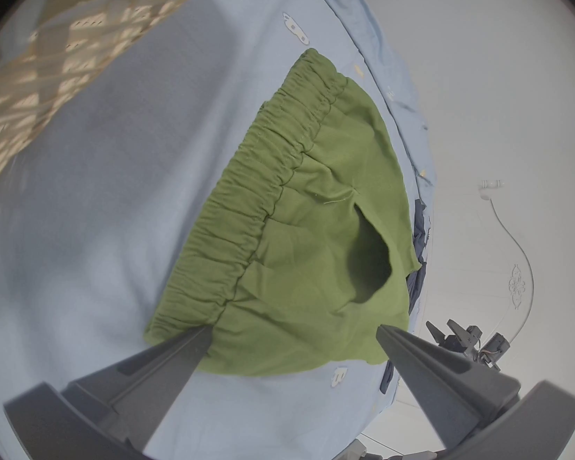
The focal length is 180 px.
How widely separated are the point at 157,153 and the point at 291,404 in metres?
0.237

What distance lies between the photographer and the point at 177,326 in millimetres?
73

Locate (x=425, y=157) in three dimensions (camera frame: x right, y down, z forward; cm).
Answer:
(53.8, -29.4, 57.6)

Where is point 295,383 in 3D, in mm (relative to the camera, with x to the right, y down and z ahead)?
(7, 153, 142)

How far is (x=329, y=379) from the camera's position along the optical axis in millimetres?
185

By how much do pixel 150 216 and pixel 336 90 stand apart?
0.454 feet

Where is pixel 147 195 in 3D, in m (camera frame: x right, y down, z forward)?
(-0.067, -0.018, 0.073)

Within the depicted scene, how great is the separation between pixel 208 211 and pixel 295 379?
0.170 m

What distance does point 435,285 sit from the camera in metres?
0.772

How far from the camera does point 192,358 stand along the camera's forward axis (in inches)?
2.63

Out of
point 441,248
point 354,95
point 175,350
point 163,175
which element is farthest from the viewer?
point 441,248

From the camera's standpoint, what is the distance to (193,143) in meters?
0.088

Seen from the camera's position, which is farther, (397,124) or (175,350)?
(397,124)

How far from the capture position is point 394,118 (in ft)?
1.383

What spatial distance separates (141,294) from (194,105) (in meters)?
0.105

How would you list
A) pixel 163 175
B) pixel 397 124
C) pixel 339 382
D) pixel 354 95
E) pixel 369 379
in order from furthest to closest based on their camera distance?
1. pixel 397 124
2. pixel 369 379
3. pixel 339 382
4. pixel 354 95
5. pixel 163 175

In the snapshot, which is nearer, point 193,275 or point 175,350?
point 175,350

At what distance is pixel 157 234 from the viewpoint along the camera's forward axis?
0.250 ft

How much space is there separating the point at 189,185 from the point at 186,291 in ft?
0.176

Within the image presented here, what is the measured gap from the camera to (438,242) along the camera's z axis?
0.872 meters

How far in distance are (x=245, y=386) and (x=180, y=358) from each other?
78 mm

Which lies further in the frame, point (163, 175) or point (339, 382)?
point (339, 382)

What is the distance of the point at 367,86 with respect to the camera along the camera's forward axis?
299 millimetres
